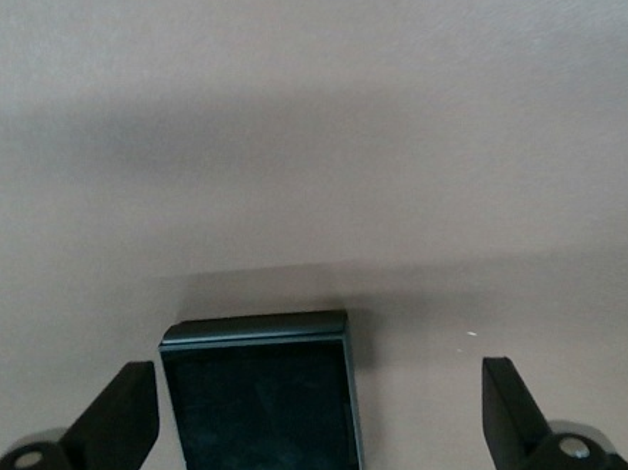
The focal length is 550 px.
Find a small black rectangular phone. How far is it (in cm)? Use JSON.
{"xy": [262, 395], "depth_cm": 20.6}
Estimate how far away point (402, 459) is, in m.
0.228
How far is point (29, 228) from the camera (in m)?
0.214
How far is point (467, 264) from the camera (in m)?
0.208
